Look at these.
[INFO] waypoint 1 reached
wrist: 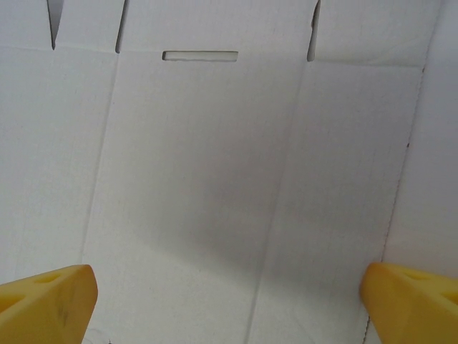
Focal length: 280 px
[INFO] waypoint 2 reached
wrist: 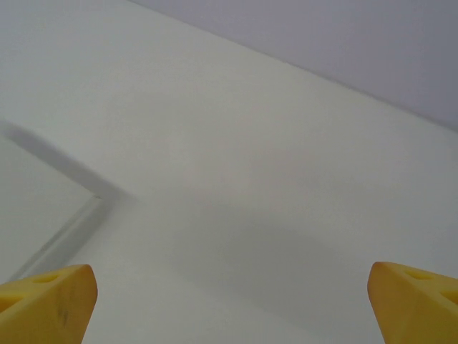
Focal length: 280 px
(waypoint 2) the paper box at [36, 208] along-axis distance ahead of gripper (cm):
15
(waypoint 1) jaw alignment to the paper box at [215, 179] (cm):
left by 1 and up by 2
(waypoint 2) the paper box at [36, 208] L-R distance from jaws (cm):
left by 19
